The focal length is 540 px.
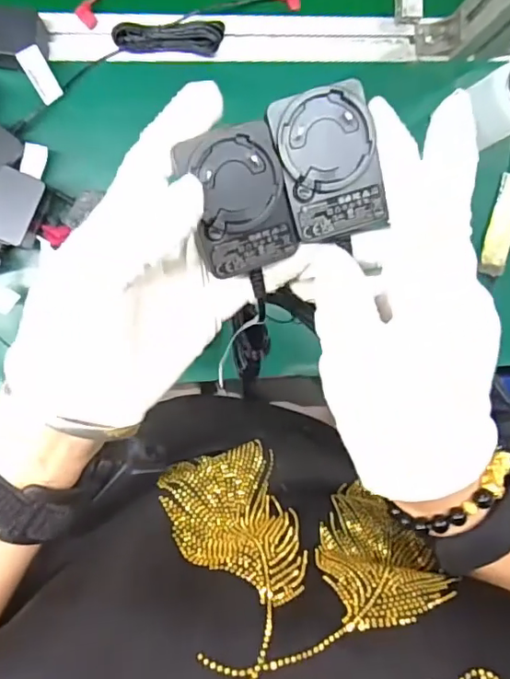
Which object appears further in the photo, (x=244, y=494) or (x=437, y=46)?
(x=437, y=46)

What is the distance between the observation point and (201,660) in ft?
0.559

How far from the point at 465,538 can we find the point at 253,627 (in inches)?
4.07

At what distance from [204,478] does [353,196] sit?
14.8 cm

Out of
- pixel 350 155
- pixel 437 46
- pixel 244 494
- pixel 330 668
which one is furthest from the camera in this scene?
pixel 437 46

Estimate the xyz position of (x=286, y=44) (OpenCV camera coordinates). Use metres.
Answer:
(0.031, -0.285, 0.525)

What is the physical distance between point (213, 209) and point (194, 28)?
0.327 metres

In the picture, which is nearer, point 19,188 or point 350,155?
point 350,155

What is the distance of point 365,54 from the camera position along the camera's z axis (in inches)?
20.53

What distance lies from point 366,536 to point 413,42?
0.456m

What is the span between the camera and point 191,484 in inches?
10.23

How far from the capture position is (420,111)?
542 millimetres

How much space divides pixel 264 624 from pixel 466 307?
13.9 cm

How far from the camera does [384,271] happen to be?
242mm

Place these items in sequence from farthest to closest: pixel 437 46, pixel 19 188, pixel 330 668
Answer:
pixel 437 46 → pixel 19 188 → pixel 330 668

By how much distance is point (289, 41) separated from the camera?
1.727ft

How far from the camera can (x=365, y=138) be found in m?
0.219

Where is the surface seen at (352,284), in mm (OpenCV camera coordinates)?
(41, -23, 233)

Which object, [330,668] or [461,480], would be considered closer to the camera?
[330,668]

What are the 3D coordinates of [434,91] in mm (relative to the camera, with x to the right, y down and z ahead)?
(174, -240, 527)

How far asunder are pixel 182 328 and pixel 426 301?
0.110 m

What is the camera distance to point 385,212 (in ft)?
0.748

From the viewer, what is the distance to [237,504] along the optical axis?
10.49 inches
